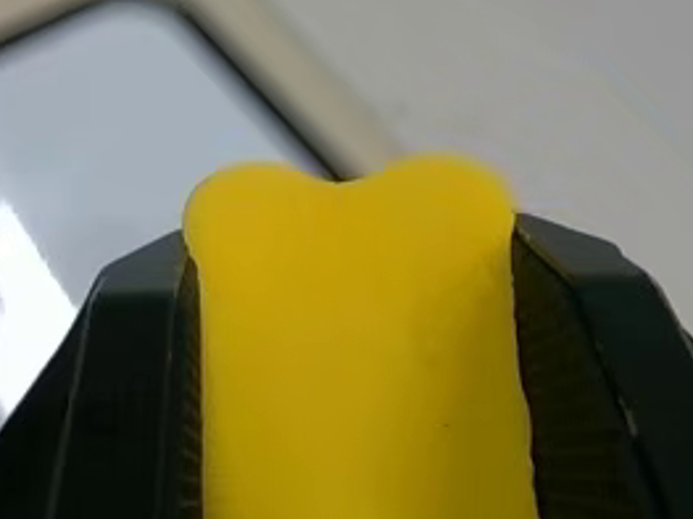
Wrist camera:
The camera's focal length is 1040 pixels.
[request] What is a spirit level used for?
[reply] It is used to check whether a surface is perfectly horizontal or vertical.
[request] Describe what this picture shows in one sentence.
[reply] A smooth yellow object with two rounded bumps along its top edge sits between two black gripper fingers, with a pale surface and part of a shiny, dark-edged panel blurred behind it.
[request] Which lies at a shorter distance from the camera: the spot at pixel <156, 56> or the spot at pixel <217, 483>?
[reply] the spot at pixel <217, 483>
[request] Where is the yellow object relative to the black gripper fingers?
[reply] Between them
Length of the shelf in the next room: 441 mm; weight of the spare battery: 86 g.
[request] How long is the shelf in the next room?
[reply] 441 mm
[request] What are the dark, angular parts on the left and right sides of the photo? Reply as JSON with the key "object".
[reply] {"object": "gripper fingers"}
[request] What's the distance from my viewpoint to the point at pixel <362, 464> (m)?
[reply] roughly 0.086 m
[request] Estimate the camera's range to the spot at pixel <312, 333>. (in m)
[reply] roughly 0.090 m
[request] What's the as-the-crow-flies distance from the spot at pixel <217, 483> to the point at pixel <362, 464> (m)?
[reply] roughly 0.012 m
